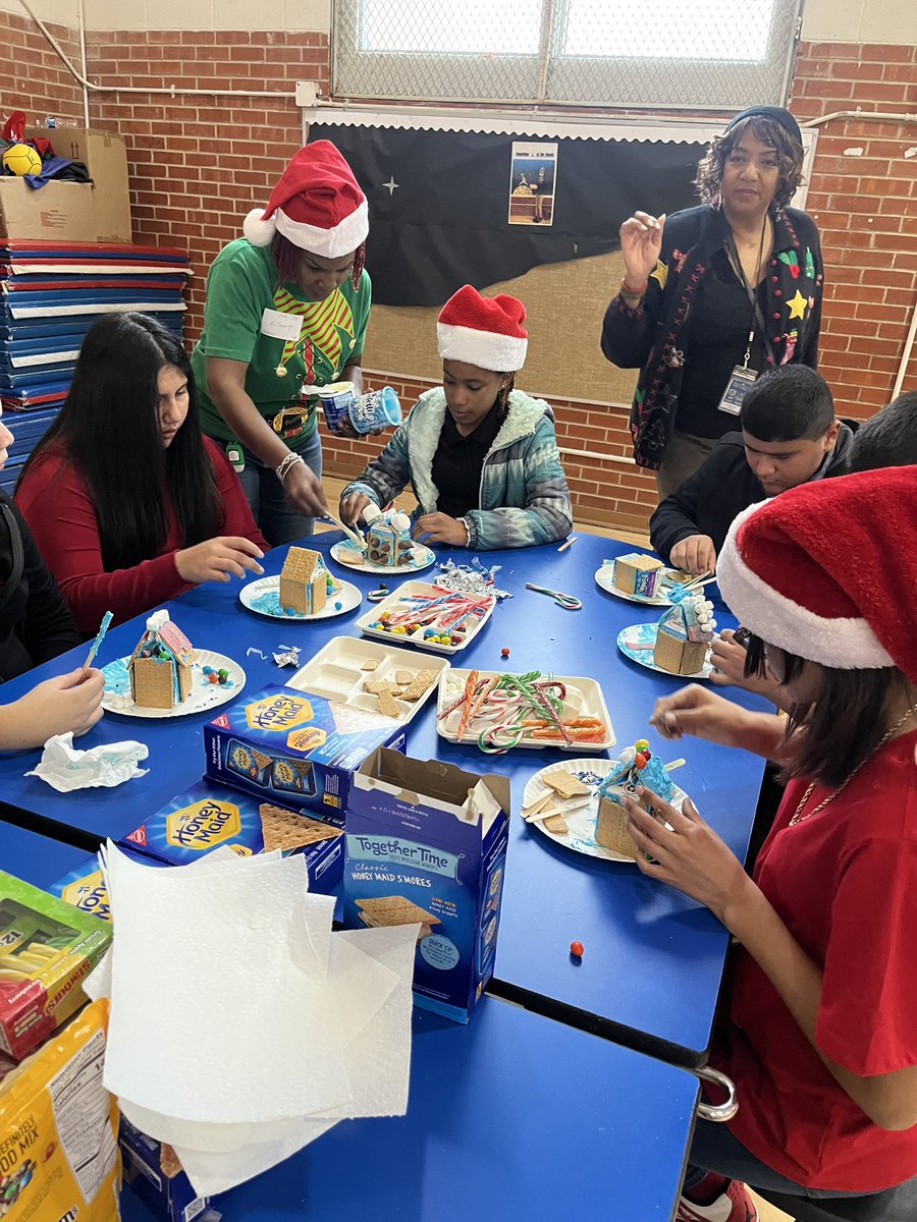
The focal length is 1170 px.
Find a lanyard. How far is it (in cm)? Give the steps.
Location: (751, 295)
Endpoints: (747, 367), (764, 218)
Apparent size = √((764 - 747)² + (367 - 218)²) = 150 px
Actual size ≈ 34.6 cm
Depth = focal length · actual size / apparent size = 1170 · 34.6 / 150 = 269.9 cm
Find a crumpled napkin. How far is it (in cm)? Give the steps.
Location: (88, 764)
Endpoints: (25, 772), (146, 758)
Apparent size = √((146 - 25)² + (772 - 758)²) = 122 px
Actual size ≈ 15.8 cm
Depth = focal length · actual size / apparent size = 1170 · 15.8 / 122 = 151.5 cm
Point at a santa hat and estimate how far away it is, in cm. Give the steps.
Location: (313, 206)
Endpoints: (250, 240), (357, 182)
Apparent size = √((357 - 250)² + (240 - 182)²) = 122 px
Actual size ≈ 26.5 cm
Depth = focal length · actual size / apparent size = 1170 · 26.5 / 122 = 254.1 cm
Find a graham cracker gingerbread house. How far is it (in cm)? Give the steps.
Location: (628, 783)
Endpoints: (606, 847), (648, 743)
Apparent size = √((648 - 606)² + (847 - 743)²) = 112 px
Actual size ≈ 14.0 cm
Depth = focal length · actual size / apparent size = 1170 · 14.0 / 112 = 146.2 cm
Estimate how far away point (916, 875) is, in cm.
119.8
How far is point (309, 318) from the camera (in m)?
2.664
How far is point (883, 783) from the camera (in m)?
1.254
